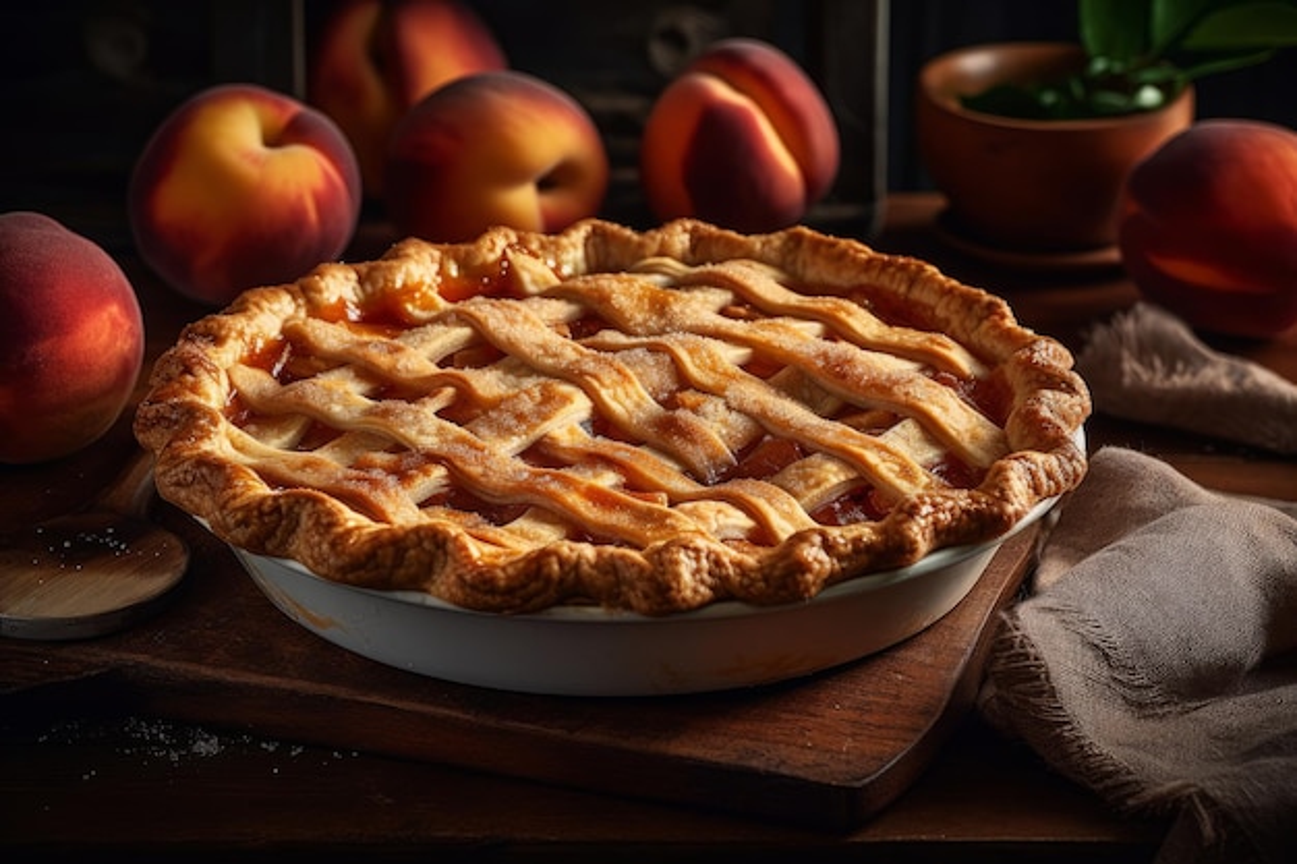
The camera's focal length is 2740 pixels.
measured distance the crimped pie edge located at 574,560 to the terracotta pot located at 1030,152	15.5 inches
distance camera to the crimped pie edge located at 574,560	27.3 inches
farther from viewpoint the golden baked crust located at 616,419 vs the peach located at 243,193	The peach
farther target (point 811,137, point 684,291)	Point 811,137
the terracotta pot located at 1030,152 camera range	40.4 inches
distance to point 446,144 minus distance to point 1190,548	9.1 inches
